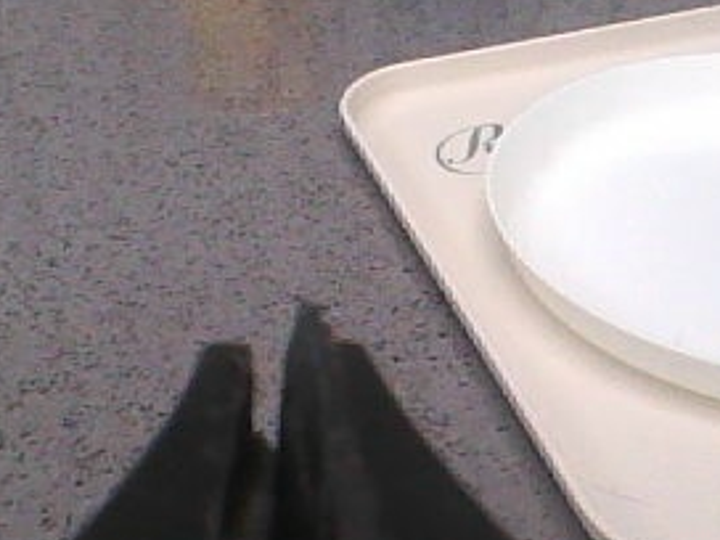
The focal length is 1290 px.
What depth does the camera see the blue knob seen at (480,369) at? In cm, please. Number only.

Not found.

Range to the spot at (337,369)? In cm, please. Number only.

11.5

Point to any tray.

(686,520)

